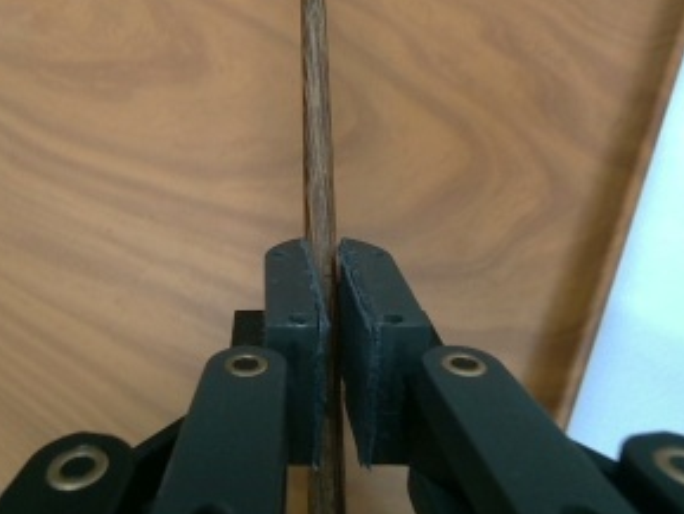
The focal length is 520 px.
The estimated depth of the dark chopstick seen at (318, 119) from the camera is 121 mm.
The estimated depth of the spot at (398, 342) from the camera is 78 mm.
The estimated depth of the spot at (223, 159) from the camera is 144 mm.
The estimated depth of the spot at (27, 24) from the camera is 158 mm.
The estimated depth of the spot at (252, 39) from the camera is 161 mm.
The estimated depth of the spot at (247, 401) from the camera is 62 mm.
